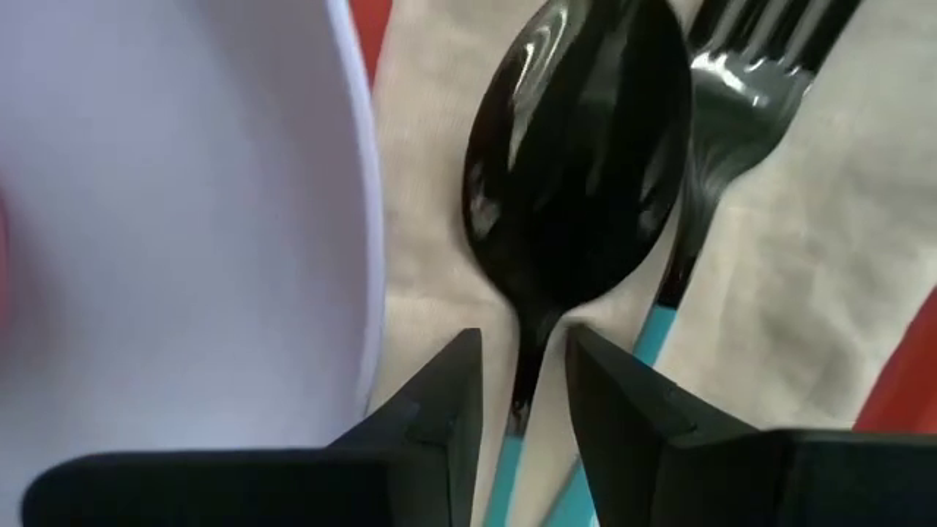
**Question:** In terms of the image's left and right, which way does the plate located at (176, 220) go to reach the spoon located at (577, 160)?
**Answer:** right

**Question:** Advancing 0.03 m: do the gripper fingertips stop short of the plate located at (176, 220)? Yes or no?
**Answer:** no

